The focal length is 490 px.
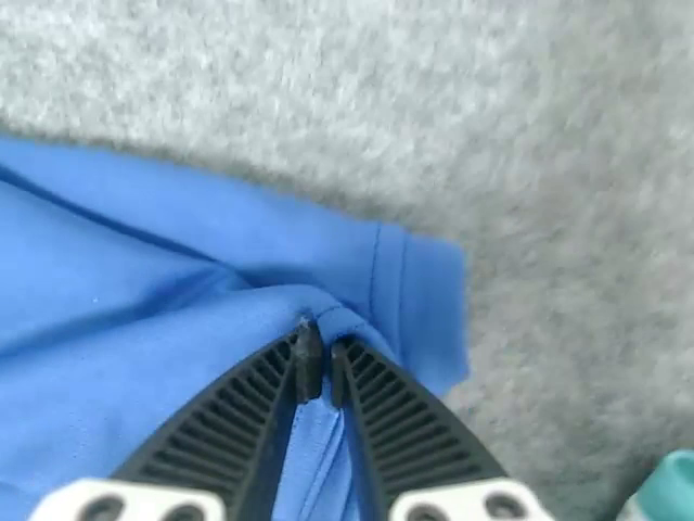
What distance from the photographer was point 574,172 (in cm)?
16.6

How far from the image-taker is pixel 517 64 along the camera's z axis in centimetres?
16.4

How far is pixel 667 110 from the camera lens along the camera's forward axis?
0.542ft

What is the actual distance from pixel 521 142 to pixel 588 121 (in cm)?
2.3

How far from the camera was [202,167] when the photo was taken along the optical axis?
0.539ft

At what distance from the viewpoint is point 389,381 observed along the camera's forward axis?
112mm

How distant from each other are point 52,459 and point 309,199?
0.11 metres

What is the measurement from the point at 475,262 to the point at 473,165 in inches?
1.29

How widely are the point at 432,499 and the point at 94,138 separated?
15.2cm

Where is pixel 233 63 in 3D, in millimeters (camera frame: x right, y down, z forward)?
(-36, -64, 163)

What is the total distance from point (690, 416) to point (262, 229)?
165mm

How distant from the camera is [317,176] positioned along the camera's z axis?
0.541 ft

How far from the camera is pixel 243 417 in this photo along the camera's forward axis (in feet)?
0.32

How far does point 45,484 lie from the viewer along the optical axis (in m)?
0.15

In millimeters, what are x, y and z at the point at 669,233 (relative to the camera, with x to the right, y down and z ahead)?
(112, -8, 169)

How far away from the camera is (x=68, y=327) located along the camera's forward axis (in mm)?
149

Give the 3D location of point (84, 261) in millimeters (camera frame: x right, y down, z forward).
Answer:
(-76, 1, 145)

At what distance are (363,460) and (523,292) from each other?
0.335ft
